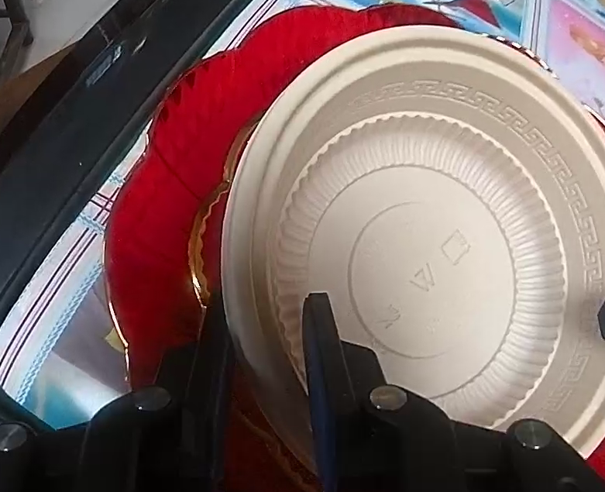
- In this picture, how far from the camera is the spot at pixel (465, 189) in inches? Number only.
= 6.4
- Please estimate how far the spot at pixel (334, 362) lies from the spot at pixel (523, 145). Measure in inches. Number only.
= 4.4
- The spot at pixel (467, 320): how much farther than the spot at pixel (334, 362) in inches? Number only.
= 2.5
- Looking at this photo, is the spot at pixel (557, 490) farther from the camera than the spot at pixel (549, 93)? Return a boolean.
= False
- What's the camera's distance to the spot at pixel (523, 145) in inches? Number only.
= 6.1
